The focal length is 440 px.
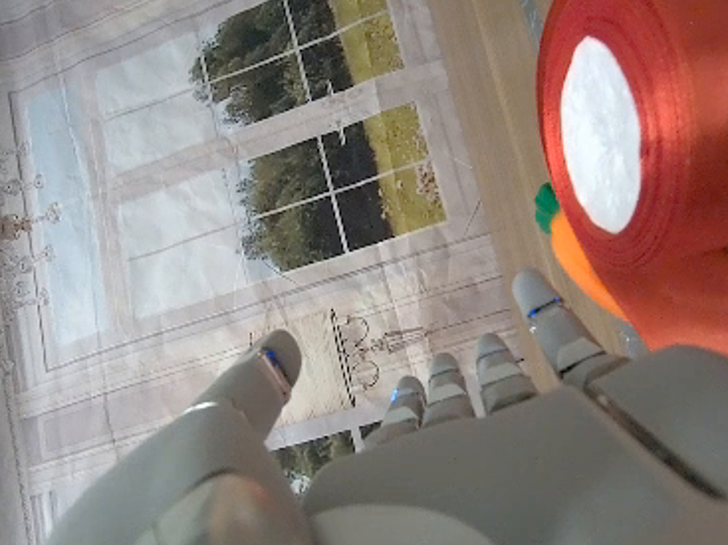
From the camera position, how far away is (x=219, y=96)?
605 millimetres

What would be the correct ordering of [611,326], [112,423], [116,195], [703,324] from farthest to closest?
[116,195], [112,423], [611,326], [703,324]

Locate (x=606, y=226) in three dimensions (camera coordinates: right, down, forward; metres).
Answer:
(0.086, -0.014, 0.164)

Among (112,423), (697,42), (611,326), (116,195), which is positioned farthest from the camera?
(116,195)

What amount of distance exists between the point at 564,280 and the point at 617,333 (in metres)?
0.07

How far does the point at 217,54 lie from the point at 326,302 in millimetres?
352

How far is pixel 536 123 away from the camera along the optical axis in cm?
32.2

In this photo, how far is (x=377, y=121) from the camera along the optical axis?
0.57 metres

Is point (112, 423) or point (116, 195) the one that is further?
point (116, 195)

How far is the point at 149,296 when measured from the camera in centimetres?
55.7

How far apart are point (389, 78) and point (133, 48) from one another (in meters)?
0.37

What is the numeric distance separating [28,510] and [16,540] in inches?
1.37

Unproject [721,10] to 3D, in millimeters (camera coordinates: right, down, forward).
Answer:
(85, -57, 116)

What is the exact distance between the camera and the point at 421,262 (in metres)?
0.53

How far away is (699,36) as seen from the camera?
0.379ft

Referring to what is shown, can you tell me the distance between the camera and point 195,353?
0.53 m

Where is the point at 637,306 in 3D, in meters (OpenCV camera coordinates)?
(0.109, 0.013, 0.182)

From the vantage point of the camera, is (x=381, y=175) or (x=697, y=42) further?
(x=381, y=175)

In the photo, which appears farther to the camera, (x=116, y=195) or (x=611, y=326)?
(x=116, y=195)

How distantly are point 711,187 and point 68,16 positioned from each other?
825 mm

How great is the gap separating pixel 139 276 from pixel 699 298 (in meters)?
0.57

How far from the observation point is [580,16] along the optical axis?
14.9cm

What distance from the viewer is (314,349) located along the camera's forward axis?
0.52 meters
